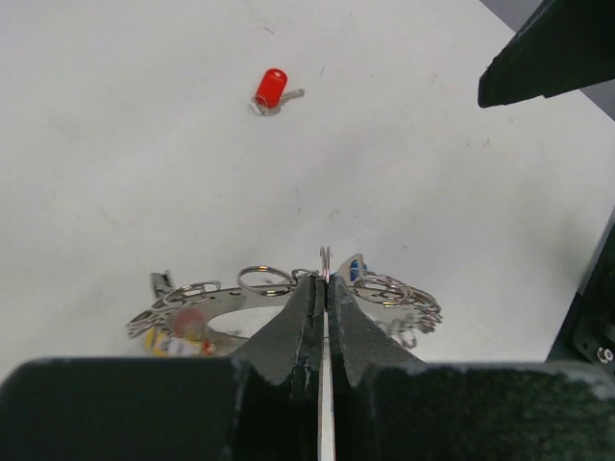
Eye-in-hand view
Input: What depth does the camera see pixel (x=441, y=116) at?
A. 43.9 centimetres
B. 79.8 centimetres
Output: A
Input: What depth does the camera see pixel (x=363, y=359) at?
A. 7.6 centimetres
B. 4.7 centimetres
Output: A
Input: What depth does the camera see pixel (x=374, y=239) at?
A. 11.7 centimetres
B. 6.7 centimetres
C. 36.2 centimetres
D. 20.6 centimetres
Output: C
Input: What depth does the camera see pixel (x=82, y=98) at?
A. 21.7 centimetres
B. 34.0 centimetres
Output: B
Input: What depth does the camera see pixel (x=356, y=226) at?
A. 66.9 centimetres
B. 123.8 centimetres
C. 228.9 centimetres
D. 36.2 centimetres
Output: D
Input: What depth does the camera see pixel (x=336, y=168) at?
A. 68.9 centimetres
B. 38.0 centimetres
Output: B
